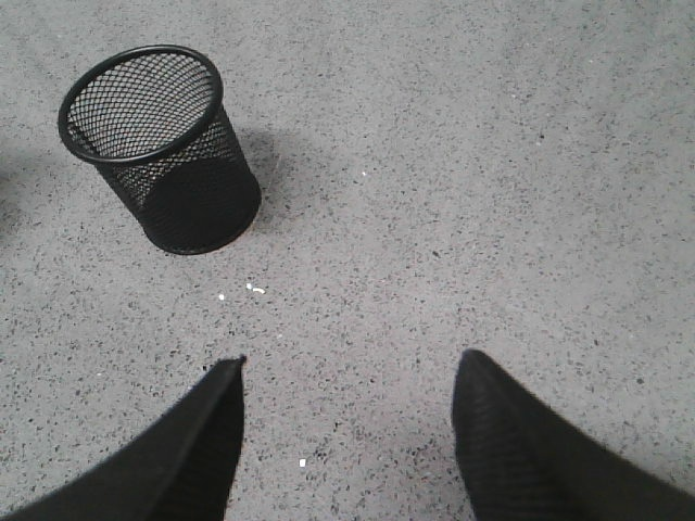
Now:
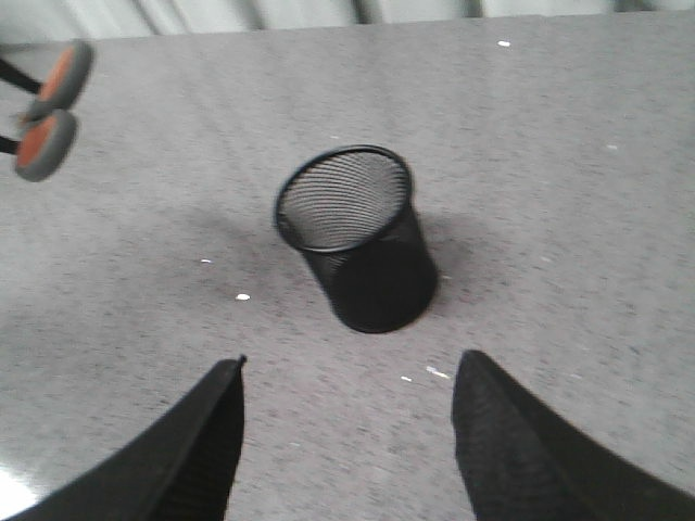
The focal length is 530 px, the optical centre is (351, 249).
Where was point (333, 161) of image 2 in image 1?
[133, 62]
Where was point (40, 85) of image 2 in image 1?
out of view
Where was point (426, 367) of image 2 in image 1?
[245, 284]
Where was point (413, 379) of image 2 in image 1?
[231, 297]
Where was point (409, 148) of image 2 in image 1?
[232, 58]
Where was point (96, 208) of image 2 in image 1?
out of view
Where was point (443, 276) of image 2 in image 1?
[265, 193]
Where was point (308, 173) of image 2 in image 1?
[104, 75]
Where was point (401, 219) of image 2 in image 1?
[202, 124]
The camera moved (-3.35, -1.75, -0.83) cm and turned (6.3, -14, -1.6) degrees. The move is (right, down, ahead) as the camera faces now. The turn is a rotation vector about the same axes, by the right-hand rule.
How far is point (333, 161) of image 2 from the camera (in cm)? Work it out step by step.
Match in image 1: (133, 62)
Lens distortion: small
Without the rotation = (133, 62) rotated by (-6.3, 14, 1.6) degrees = (281, 131)
Shift in x = 281 - 333 = -52 px
Pixels from centre = 281 - 351 = -70 px
Depth = (focal length * move right - pixels from centre * move ahead) / shift = (530 * (-3.35) - (-70) * (-0.83)) / (-52) = (-1775.5 - 58.1) / (-52) = -1833.6 / (-52) = 35.3 cm
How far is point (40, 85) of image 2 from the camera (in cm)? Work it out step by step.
Match in image 1: out of view, so can't triangulate
Estimated depth: about 30.2 cm
